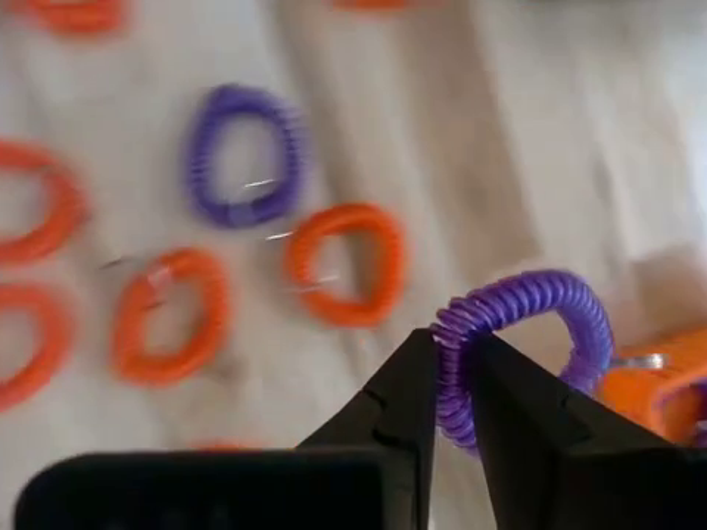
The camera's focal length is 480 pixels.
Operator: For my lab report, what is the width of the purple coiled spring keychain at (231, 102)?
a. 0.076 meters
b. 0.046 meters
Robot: b
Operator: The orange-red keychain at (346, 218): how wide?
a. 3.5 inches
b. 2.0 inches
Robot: b
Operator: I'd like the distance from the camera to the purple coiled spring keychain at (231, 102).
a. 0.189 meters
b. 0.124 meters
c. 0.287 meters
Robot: a
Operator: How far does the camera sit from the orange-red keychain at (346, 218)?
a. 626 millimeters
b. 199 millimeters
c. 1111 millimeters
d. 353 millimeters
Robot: b
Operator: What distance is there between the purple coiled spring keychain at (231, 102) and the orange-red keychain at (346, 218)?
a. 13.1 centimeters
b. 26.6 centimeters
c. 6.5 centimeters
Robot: c
